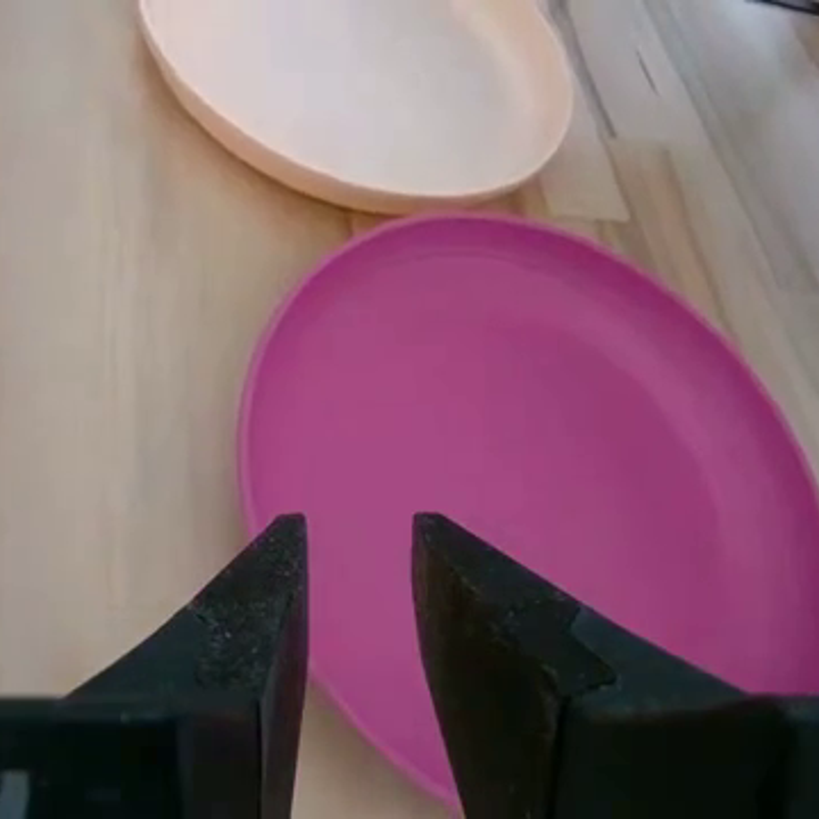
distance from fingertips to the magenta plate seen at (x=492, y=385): 6.2 in
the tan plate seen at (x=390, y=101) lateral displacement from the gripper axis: 1.1 in right
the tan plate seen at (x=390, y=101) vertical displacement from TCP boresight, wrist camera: 2.8 in up
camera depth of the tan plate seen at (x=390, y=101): 12.3 in
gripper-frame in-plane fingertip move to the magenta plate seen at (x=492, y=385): 2.2 in right and 1.0 in down
